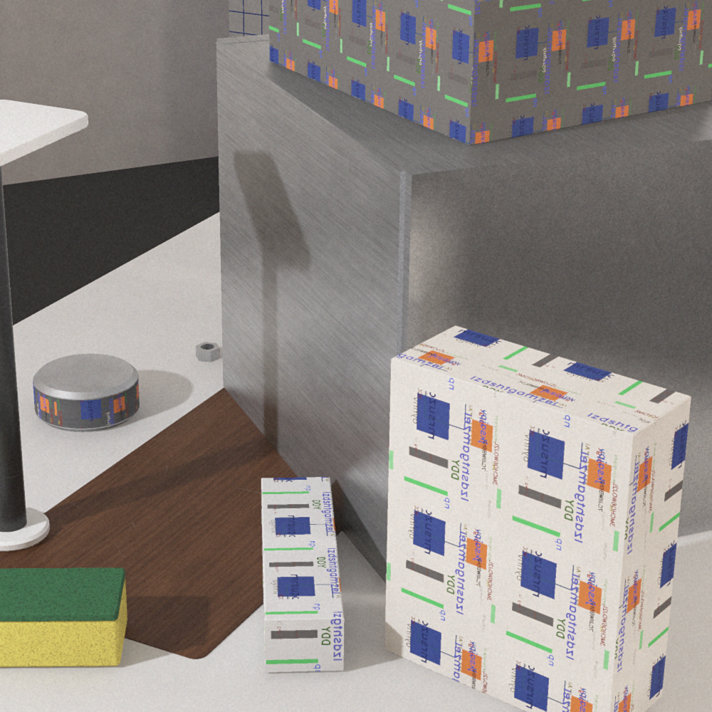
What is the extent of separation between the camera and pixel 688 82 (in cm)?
120.6

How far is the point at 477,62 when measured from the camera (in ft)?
3.606

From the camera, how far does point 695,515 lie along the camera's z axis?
1.256 m

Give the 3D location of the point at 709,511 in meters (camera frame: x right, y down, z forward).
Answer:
(0.254, 0.112, 1.260)

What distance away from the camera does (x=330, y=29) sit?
1.230m

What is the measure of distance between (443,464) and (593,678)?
0.498 ft

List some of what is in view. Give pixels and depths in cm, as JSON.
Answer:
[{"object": "box", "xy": [300, 577], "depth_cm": 112.4}, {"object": "nut", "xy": [207, 352], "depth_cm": 153.0}]

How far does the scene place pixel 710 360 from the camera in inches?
47.53

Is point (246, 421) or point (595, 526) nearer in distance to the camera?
point (595, 526)

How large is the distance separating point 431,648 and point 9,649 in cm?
26.2

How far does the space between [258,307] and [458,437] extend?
1.237ft

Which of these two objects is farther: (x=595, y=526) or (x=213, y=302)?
(x=213, y=302)

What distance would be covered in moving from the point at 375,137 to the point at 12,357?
290 millimetres

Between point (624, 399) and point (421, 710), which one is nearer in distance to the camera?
point (624, 399)

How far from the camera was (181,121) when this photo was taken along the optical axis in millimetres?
4610

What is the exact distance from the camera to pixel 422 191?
3.506 feet

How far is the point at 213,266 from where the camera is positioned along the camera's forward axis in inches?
68.85

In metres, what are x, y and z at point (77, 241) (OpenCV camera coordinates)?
(-0.646, -0.266, 4.073)
